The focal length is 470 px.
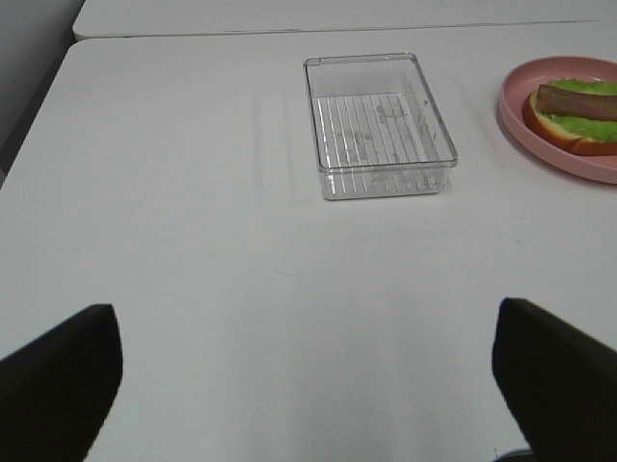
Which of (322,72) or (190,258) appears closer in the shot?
(190,258)

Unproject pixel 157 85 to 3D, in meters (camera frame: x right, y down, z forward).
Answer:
(-0.190, -0.159, 0.610)

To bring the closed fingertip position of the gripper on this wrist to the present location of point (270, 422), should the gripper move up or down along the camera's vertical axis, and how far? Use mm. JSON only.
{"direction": "down", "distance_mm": 118}

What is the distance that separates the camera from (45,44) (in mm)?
710

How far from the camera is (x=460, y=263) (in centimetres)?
42.9

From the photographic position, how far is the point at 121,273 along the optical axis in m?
0.421

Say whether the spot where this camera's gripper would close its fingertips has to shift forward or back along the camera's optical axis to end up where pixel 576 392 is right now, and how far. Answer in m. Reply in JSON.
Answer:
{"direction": "back", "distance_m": 0.031}

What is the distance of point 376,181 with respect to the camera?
1.537ft

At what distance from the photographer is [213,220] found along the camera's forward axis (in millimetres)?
461

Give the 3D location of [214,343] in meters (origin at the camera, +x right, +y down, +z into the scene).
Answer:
(-0.073, 0.106, 0.378)

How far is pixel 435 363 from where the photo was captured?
1.201 feet

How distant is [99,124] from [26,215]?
5.60 inches

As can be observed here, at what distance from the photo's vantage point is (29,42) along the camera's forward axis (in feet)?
2.238

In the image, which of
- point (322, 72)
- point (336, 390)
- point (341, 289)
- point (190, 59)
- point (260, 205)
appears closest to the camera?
point (336, 390)

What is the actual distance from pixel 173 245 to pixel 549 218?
0.360 metres

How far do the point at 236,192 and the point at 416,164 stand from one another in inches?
7.16

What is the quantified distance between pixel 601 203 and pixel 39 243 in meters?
0.541

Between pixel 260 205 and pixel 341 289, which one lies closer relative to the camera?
pixel 341 289

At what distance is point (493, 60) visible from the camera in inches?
25.42

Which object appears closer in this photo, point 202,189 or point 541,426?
point 541,426

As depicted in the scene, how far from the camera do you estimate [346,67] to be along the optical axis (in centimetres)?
57.3

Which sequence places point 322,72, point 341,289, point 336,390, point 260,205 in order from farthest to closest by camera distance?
1. point 322,72
2. point 260,205
3. point 341,289
4. point 336,390

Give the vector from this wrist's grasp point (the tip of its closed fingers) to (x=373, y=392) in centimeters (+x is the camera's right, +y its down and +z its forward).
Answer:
(4.9, 10.2, 23.1)

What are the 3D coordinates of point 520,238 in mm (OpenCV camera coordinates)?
(200, 27, 448)

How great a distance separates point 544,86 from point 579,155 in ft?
0.312

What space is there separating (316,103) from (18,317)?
0.382 m

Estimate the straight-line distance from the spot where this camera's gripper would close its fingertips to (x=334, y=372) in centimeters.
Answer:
25.8
